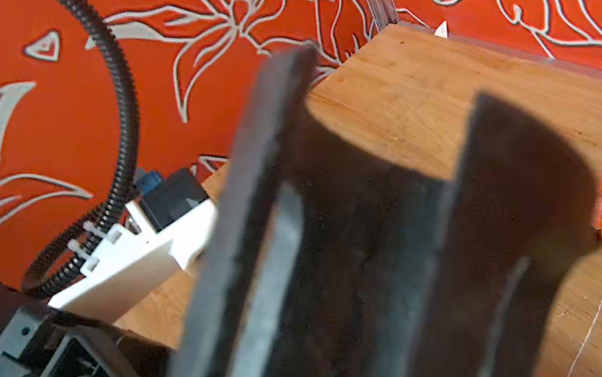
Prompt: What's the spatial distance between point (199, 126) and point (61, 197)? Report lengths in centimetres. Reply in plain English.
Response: They're about 20.7 cm apart.

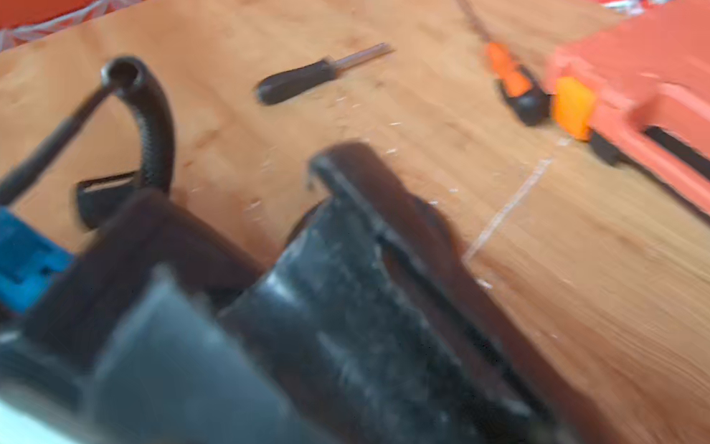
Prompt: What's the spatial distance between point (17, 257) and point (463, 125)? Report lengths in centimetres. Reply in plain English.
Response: They're about 35.3 cm apart.

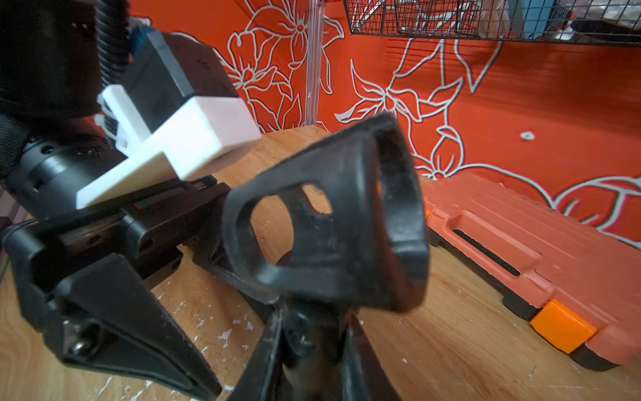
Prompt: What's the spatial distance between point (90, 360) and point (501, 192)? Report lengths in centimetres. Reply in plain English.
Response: They're about 52.1 cm apart.

